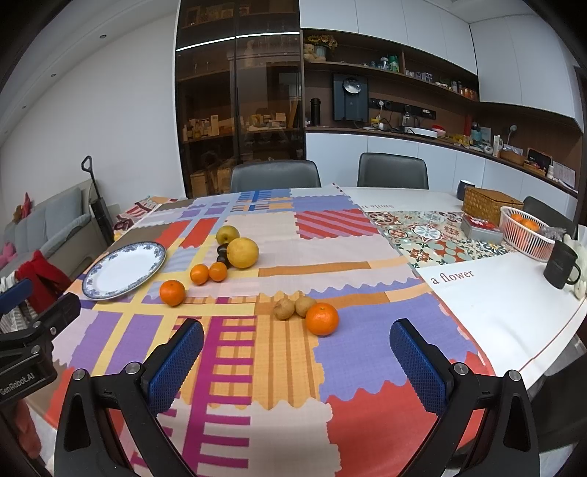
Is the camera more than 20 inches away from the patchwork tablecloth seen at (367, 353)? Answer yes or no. no
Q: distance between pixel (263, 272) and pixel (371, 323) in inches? approx. 7.5 inches
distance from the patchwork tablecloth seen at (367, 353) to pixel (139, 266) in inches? approx. 17.2 inches
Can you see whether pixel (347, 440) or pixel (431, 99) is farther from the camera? pixel (431, 99)
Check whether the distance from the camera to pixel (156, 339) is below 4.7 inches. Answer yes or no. no
